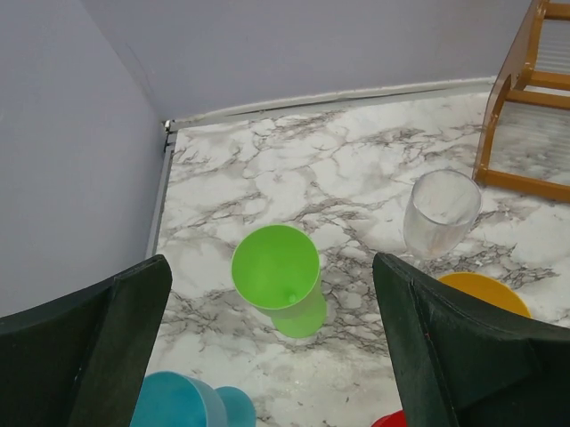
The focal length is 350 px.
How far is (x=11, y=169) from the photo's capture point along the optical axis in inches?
14.16

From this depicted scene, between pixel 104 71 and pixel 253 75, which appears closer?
pixel 104 71

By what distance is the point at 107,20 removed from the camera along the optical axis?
519 millimetres

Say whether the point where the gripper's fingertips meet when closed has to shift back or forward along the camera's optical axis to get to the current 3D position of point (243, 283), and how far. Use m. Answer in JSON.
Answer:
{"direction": "forward", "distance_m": 0.188}

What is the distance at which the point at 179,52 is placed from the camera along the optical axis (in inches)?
22.47

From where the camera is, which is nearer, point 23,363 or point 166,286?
point 23,363

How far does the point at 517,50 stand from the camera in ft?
1.432

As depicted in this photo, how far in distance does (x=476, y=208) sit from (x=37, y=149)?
45.6 cm

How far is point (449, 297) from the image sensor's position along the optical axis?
0.307 feet

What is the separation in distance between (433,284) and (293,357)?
366 mm

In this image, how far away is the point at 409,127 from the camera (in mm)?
577

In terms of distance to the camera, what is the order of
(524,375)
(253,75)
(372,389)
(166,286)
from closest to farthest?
(524,375) < (166,286) < (372,389) < (253,75)

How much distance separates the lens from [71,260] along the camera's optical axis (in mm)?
428

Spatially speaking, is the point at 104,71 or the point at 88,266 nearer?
the point at 88,266

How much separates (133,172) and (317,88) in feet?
1.165

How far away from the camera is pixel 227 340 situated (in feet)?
1.500

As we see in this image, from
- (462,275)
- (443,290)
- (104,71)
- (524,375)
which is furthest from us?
(104,71)

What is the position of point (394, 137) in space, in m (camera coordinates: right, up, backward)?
(0.174, 0.133, -0.571)

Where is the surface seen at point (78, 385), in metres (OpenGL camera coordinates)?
(-0.051, -0.041, -0.084)

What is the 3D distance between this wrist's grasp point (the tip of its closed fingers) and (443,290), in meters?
0.072

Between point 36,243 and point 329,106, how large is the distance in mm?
487

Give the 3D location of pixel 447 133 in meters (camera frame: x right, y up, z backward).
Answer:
(0.256, 0.136, -0.559)

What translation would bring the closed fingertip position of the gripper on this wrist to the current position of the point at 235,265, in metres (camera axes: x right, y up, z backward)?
(-0.042, -0.026, -0.178)

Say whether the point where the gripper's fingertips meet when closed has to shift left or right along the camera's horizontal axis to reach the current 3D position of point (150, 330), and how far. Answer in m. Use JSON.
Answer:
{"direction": "left", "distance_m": 0.043}

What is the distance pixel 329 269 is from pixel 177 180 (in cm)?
30.5

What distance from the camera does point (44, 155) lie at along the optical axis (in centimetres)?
40.4

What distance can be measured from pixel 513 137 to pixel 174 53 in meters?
0.558
